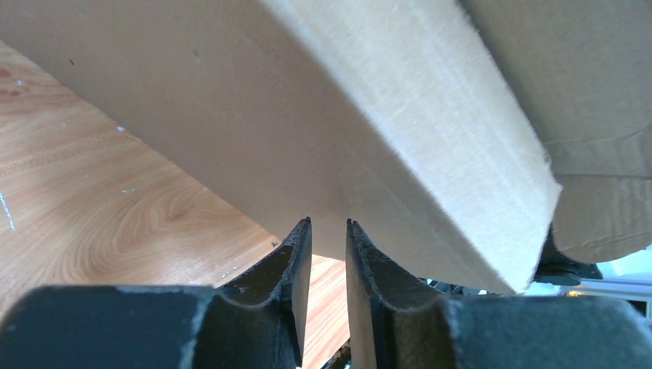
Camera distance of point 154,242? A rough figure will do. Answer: 8 in
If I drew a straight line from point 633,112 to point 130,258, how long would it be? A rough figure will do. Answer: 10 in
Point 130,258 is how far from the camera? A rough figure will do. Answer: 8 in
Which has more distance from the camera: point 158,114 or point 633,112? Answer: point 158,114
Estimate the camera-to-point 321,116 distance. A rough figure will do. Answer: 4 in
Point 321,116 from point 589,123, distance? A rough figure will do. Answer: 4 in
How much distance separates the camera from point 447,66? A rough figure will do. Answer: 4 in
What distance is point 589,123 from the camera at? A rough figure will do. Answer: 5 in
